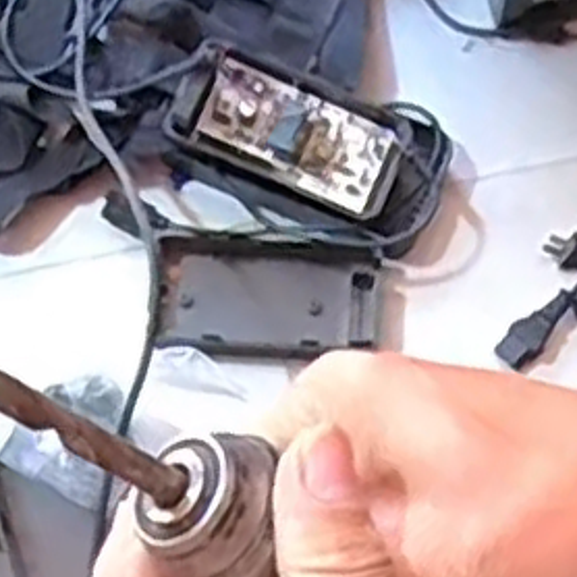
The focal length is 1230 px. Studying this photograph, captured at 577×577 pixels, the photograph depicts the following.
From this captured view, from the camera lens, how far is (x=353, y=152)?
2.964 feet

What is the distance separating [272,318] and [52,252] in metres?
0.172

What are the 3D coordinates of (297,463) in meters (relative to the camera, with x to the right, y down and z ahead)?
(0.002, 0.038, 0.264)

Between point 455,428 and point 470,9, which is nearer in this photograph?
point 455,428

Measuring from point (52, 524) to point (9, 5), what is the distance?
0.405m

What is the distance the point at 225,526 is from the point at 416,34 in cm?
77.7

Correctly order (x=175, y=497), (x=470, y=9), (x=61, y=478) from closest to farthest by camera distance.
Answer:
(x=175, y=497), (x=61, y=478), (x=470, y=9)

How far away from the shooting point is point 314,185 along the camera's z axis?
2.955 ft

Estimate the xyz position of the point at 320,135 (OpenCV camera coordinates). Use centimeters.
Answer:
(2.3, -10.9, 89.9)

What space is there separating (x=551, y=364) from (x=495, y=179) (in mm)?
150

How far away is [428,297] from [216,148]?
0.613 ft

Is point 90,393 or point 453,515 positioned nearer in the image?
point 453,515

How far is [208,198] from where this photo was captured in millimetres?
932

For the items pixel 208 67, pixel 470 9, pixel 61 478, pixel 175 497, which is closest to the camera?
pixel 175 497

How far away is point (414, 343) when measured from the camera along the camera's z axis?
88.6 centimetres

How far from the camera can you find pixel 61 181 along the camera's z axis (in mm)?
933

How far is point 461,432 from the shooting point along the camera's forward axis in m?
0.285

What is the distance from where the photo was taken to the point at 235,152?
88.9cm

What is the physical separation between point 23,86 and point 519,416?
0.692m

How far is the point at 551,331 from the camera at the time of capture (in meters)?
0.884

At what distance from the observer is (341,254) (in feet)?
2.958

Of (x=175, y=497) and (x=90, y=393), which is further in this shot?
(x=90, y=393)

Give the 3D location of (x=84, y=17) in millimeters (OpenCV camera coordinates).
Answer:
(-153, -202, 943)
